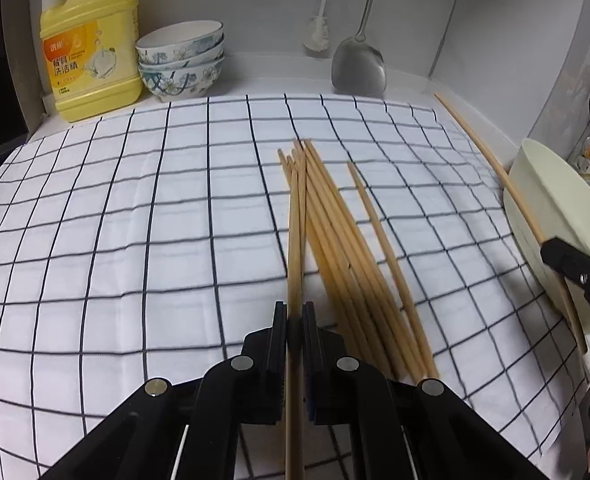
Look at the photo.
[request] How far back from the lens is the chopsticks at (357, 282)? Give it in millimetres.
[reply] 179
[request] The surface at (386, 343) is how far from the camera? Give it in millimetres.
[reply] 153
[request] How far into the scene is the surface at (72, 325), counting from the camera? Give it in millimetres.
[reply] 128
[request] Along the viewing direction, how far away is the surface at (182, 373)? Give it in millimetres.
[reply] 128
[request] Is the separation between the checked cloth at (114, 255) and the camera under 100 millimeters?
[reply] no
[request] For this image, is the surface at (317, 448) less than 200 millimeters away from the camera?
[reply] yes
